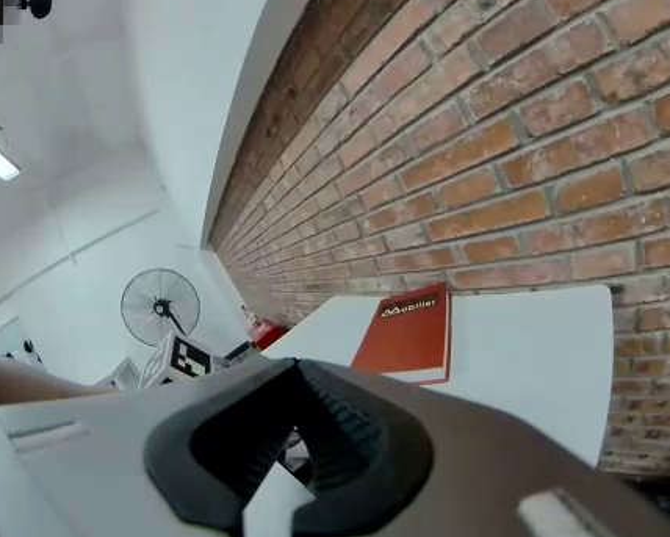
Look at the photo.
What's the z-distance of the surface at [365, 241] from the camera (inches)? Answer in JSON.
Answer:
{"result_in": 25.8}
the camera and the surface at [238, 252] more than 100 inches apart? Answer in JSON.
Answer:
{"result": false}
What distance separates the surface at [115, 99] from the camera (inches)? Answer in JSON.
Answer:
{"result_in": 54.7}
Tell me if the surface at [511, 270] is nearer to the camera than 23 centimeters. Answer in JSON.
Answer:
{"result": false}
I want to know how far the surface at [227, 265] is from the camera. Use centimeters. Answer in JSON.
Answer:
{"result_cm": 242.8}
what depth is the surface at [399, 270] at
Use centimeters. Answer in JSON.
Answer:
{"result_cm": 61.9}
